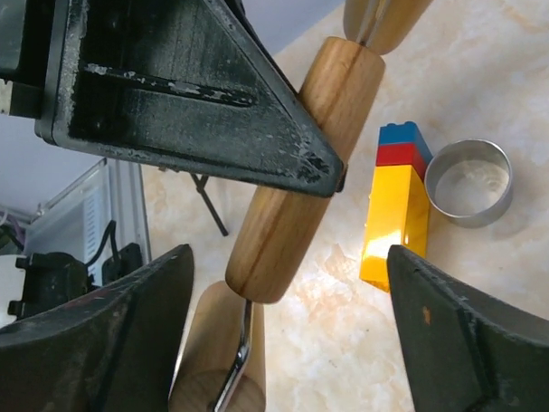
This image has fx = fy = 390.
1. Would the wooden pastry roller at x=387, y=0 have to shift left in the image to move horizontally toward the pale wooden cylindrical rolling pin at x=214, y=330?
yes
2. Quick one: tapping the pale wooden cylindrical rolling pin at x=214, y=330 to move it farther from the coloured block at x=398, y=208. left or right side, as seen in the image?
right
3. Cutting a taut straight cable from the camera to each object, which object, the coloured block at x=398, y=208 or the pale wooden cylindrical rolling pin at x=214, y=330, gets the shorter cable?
the pale wooden cylindrical rolling pin
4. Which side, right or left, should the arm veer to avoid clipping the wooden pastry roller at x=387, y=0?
left
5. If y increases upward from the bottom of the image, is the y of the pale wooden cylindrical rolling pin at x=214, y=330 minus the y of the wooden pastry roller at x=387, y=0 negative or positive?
negative
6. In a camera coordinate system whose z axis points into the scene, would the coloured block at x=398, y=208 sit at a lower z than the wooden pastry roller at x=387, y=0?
no
